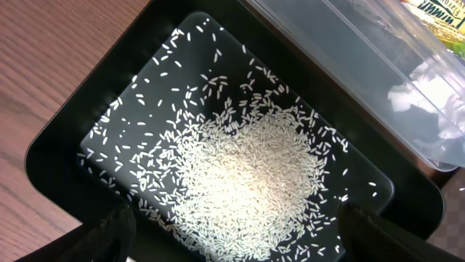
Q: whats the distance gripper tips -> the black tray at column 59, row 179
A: 16.9 cm.
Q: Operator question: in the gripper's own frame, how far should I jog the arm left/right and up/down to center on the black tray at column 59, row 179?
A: Left: 14.1 cm, then down: 4.6 cm.
